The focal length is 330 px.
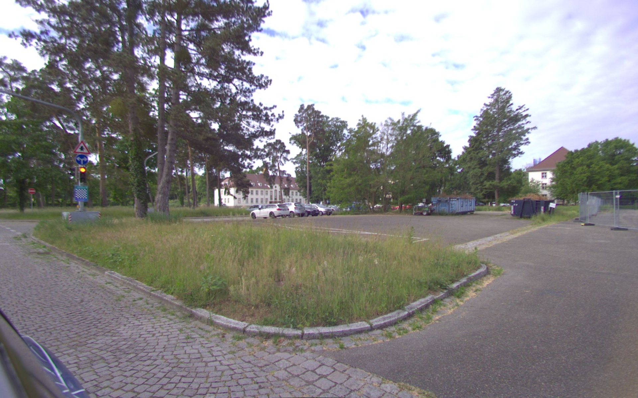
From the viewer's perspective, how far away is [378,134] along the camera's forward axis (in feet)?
109

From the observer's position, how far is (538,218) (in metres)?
24.7

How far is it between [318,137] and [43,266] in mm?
66863

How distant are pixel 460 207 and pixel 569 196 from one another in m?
49.6

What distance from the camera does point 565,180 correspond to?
2555 inches

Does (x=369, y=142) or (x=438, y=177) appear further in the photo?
(x=369, y=142)

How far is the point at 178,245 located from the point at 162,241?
1.15 feet

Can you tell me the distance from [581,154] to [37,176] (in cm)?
8745

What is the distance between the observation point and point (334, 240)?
793cm

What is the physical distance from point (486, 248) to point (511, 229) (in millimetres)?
9789

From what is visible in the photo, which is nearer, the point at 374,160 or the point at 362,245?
the point at 362,245

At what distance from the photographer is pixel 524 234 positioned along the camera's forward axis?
15519 mm

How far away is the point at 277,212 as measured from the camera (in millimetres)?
31741

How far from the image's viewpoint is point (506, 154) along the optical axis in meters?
77.3

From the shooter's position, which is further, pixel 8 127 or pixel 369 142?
pixel 8 127

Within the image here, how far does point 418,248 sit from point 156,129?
22568 mm

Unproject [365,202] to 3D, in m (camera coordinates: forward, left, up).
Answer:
(37.07, -5.77, -0.45)

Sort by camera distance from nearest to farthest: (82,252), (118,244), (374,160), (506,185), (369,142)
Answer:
1. (118,244)
2. (82,252)
3. (374,160)
4. (369,142)
5. (506,185)

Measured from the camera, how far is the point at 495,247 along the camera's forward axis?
11.3 m

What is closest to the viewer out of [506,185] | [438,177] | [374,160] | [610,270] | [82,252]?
[610,270]

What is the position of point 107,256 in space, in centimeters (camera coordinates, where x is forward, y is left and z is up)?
(852, 530, -147)

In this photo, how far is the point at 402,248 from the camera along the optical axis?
7.62 meters

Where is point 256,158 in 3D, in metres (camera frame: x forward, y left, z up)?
(24.29, 4.25, 2.84)
